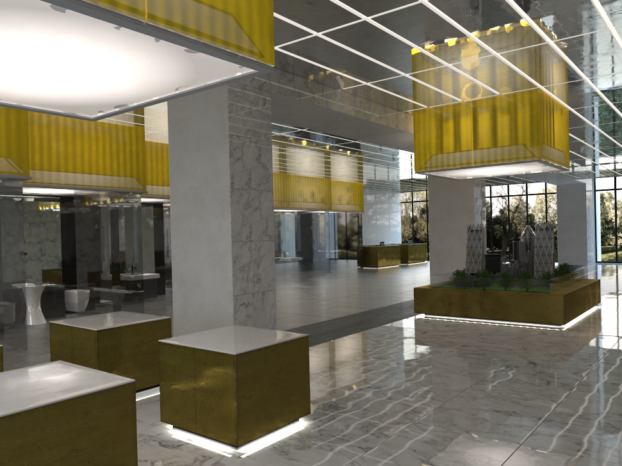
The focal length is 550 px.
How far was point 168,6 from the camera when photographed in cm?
434

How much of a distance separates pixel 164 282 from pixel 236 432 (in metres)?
17.5

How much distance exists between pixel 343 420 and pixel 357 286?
747 inches

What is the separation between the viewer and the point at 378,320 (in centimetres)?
1623

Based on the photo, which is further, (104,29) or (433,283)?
(433,283)

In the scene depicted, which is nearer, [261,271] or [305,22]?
[305,22]

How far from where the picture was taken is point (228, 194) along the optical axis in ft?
33.1

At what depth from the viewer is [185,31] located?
4501 millimetres

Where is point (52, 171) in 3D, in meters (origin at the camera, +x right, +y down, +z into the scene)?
(-6.72, -1.64, 13.37)

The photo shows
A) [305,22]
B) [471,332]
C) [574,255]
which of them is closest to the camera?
[305,22]

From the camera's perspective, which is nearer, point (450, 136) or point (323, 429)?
point (323, 429)

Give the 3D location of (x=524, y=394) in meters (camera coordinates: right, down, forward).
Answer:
(3.08, 2.43, 9.11)

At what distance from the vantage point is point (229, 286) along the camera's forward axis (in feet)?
33.2

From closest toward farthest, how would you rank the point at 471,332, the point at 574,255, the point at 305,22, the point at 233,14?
the point at 233,14 → the point at 305,22 → the point at 471,332 → the point at 574,255

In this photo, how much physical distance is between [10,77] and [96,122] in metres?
10.2

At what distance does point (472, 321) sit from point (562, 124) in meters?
6.07

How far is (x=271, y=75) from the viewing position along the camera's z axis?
1126 cm

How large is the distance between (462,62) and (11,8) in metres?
10.2

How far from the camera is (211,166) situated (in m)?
10.3

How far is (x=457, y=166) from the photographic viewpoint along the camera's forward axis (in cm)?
1605

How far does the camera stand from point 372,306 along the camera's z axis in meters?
19.3

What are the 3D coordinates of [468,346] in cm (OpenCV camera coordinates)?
(323, 243, 1270)

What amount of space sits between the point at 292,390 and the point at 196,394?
1.27m
